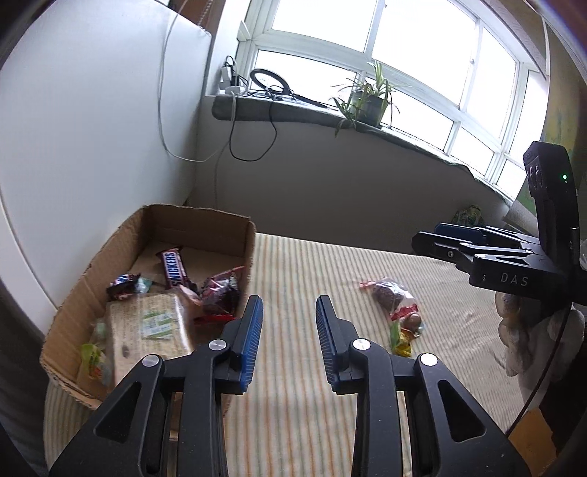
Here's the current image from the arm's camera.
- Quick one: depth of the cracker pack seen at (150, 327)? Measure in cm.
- Estimated at 16.5 cm.
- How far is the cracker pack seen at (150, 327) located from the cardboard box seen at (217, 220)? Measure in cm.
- Just about 16.6 cm.
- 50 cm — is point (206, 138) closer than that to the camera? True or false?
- false
